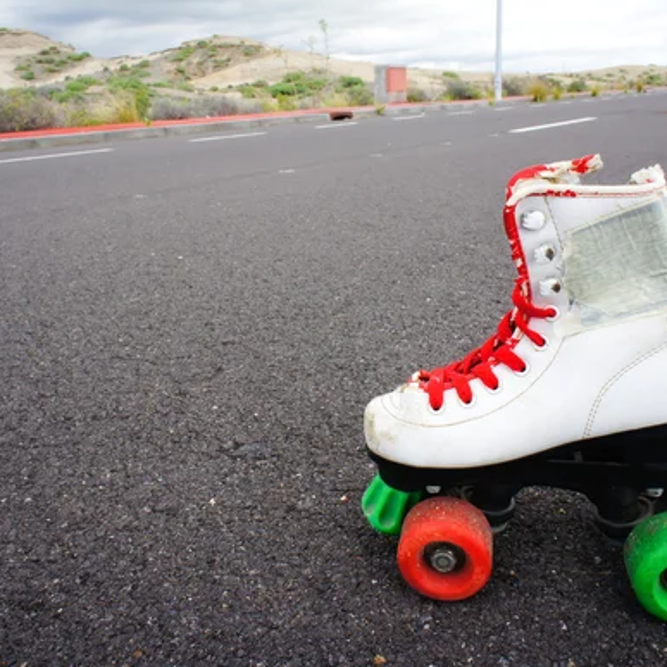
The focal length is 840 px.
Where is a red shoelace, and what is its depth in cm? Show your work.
Pixel: (488, 352)
Edges: (430, 405), (542, 307)
Size in pixels = sqrt((542 - 430)^2 + (405 - 307)^2) = 149 px
Physical size: about 10.1 cm
Distance = focal length * physical size / size in pixels = 840 * 10.1 / 149 = 56.9 cm
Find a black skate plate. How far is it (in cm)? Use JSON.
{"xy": [579, 464], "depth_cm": 55.3}
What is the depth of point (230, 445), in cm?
72.6
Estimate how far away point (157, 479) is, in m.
0.674
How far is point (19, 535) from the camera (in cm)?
61.1
